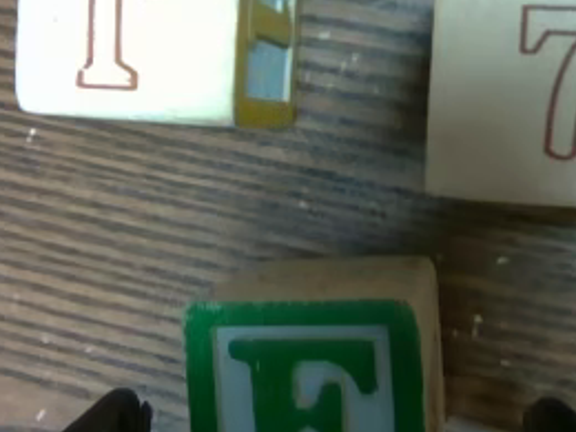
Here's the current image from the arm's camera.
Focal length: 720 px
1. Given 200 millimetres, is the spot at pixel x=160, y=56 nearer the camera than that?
yep
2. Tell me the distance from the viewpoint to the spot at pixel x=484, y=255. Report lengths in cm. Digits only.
11.3
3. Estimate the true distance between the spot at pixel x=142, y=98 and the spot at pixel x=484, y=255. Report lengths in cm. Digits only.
5.8
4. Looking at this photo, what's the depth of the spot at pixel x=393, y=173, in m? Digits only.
0.115
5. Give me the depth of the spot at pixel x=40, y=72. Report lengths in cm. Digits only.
9.5
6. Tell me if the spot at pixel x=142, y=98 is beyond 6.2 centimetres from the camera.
yep
